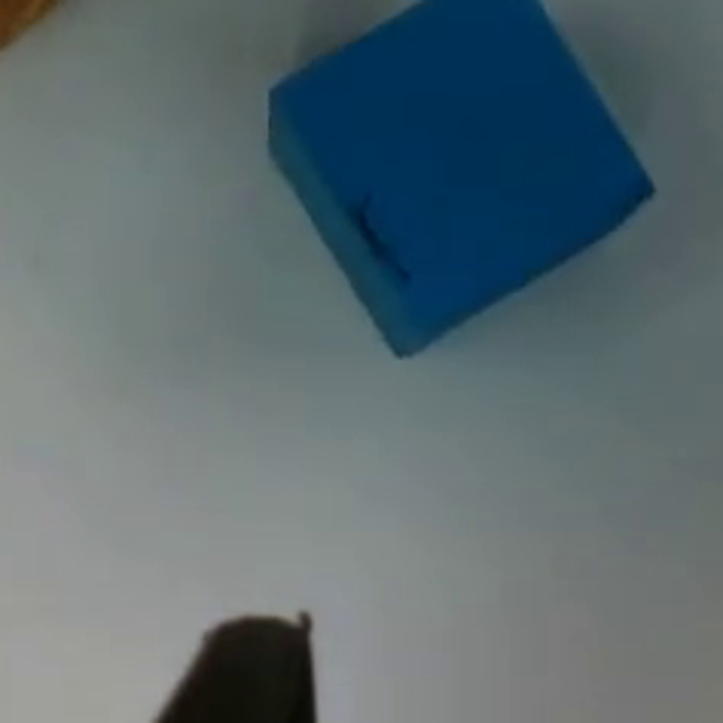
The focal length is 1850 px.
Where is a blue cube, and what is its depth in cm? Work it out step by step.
Pixel: (453, 157)
Endpoints: (376, 28), (530, 280)
Apparent span = sqrt((530 - 376)^2 + (280 - 28)^2) = 295 px
Physical span: about 5.1 cm
Distance = focal length * physical span / apparent span = 1850 * 5.1 / 295 = 32.0 cm
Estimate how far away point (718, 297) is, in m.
0.365
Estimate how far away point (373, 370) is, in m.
0.358
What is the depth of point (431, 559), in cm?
35.2
